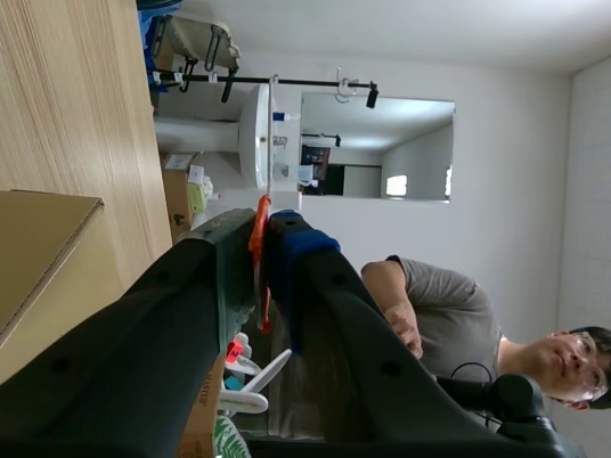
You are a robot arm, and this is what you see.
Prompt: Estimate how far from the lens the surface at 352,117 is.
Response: 8.6 ft

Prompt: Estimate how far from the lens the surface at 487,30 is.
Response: 6.6 ft

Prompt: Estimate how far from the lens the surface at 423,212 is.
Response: 8.4 ft

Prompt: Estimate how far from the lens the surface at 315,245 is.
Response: 0.3 ft

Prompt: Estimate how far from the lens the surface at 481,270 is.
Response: 8.5 ft

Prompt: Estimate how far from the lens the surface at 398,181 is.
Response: 8.9 ft

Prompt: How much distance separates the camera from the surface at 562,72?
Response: 8.0 ft

